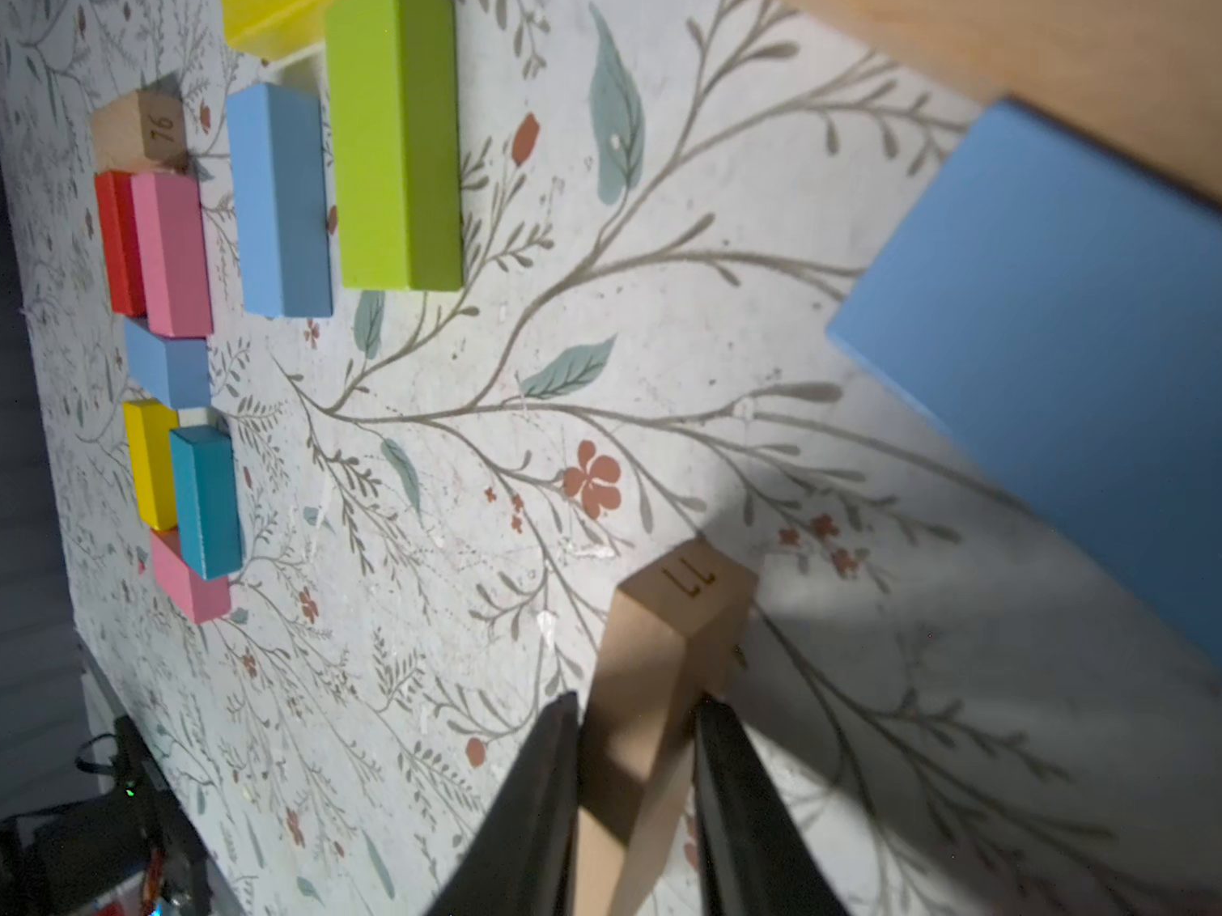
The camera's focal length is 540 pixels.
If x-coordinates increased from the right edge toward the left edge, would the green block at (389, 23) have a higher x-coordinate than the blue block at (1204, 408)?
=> yes
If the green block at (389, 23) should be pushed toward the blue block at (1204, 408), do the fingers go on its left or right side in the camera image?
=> left
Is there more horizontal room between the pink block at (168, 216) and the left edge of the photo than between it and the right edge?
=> no
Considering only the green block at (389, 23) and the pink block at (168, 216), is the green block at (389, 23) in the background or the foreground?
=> the foreground
